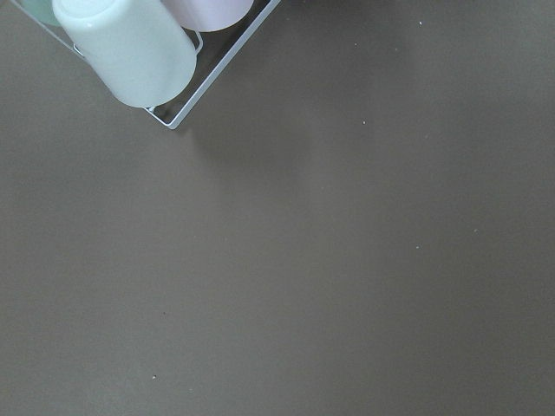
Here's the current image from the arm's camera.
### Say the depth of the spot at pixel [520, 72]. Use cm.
38.1 cm

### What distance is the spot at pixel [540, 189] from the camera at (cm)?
37.3 cm

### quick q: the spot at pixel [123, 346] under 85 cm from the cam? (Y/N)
Y

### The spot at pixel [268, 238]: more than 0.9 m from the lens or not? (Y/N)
N

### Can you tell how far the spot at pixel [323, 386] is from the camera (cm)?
37.8 cm

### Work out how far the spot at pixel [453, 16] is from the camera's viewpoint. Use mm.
390 mm

